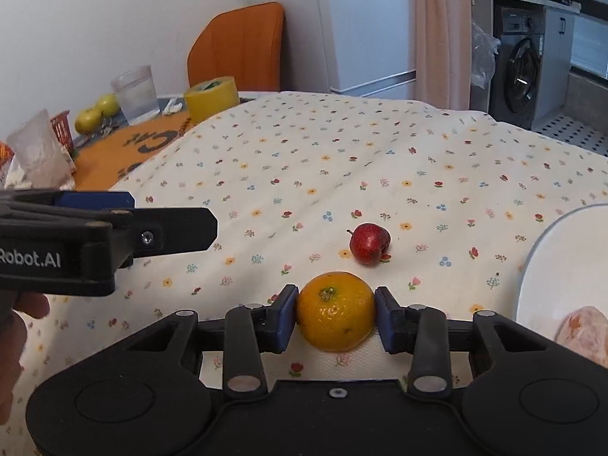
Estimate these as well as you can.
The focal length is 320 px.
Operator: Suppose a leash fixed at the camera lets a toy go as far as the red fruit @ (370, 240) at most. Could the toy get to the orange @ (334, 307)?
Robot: yes
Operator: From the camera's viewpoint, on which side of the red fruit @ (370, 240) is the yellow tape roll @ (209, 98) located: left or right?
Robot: left
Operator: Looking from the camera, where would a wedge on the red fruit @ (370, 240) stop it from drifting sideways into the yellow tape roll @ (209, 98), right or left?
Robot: left
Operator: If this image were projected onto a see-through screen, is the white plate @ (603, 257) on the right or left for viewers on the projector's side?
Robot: right
